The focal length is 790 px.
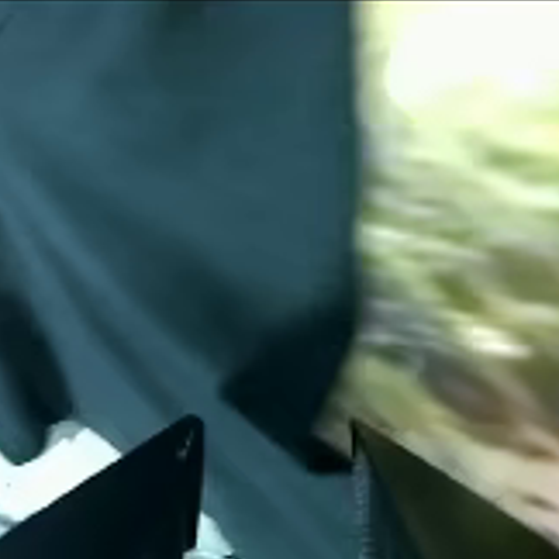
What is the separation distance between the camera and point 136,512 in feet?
0.373

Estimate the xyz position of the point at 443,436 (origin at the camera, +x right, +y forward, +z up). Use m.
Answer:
(0.033, 0.159, -0.032)

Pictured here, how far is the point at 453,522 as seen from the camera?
0.376 ft

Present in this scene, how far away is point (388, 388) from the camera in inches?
6.40

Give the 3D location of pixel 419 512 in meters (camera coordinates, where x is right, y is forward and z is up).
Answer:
(0.021, 0.119, -0.035)

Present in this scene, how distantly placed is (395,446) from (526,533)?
1.47 inches

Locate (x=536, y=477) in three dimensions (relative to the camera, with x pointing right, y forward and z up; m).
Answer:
(0.048, 0.149, -0.037)

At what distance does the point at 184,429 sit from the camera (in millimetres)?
152

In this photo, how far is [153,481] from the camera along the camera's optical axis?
4.94 inches

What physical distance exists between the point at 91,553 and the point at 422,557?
0.156ft

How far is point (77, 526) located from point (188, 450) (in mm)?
37

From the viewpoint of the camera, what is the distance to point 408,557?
4.71 inches

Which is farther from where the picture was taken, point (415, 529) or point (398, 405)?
point (398, 405)

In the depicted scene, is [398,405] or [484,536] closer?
[484,536]

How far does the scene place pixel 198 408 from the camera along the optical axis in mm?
207

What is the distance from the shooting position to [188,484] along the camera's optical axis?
14.4cm

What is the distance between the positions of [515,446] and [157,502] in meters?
0.069

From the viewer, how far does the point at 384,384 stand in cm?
16.3
